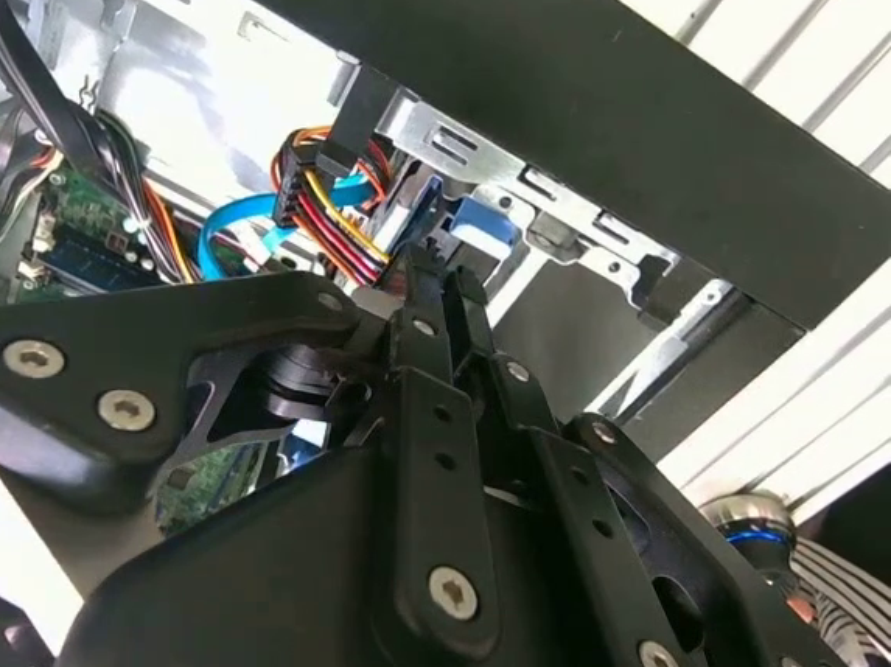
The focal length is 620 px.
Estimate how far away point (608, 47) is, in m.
0.124
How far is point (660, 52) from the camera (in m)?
0.124
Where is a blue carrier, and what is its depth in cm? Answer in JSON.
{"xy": [481, 223], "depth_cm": 16.2}
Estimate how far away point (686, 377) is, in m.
0.166
